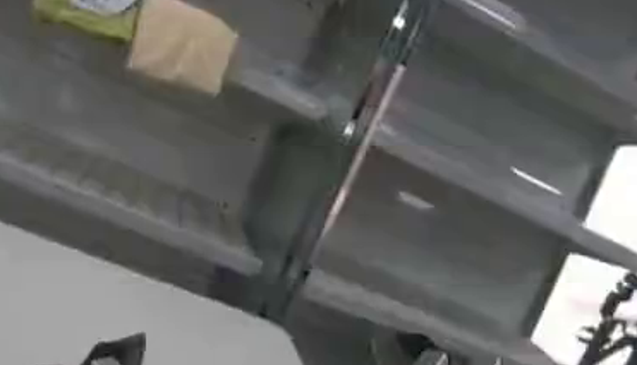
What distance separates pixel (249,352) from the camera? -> That's 0.57 meters.
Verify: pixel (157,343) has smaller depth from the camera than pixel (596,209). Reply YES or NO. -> YES.
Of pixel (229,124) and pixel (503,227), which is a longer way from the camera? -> The farther one is pixel (503,227).
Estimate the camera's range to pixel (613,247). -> Depth: 1.59 meters.
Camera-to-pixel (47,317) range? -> It's 0.43 meters away.
